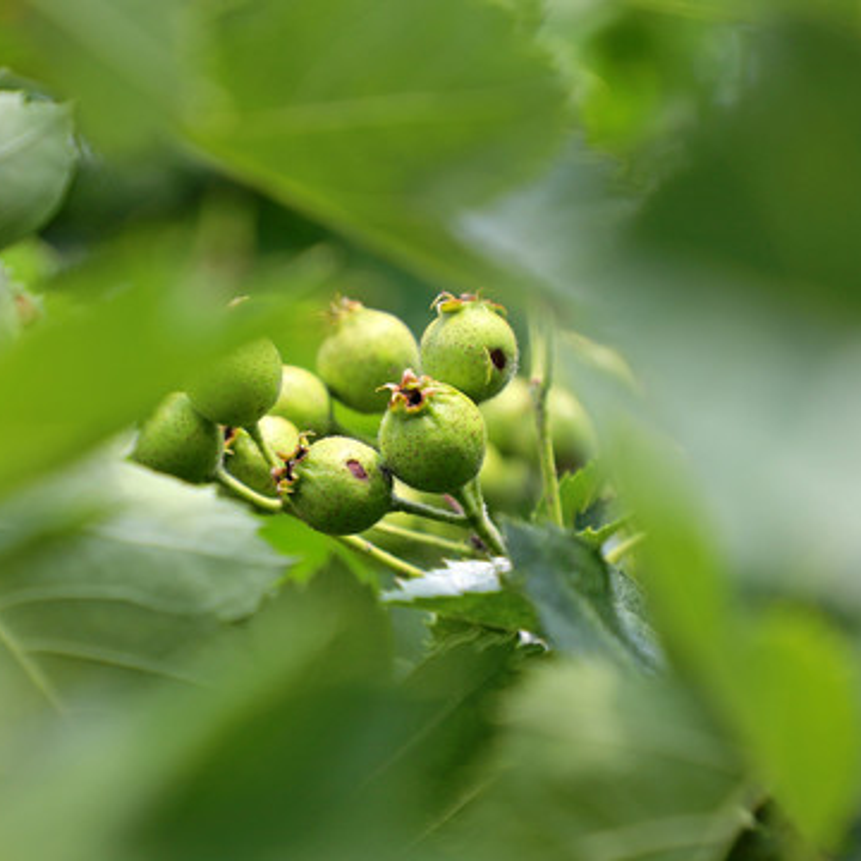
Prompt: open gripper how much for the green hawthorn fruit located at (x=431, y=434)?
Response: The width across the green hawthorn fruit located at (x=431, y=434) works out to 1.2 centimeters.

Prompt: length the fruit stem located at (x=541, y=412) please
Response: The real-world length of the fruit stem located at (x=541, y=412) comes to approximately 2.6 centimeters.

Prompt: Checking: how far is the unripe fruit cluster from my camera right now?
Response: The depth of the unripe fruit cluster is 23.1 centimeters.

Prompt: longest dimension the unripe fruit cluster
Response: At full length, the unripe fruit cluster measures close to 5.0 centimeters.

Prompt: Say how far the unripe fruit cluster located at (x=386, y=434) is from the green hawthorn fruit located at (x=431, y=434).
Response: The distance separating the unripe fruit cluster located at (x=386, y=434) and the green hawthorn fruit located at (x=431, y=434) is roughly 0.6 centimeters.

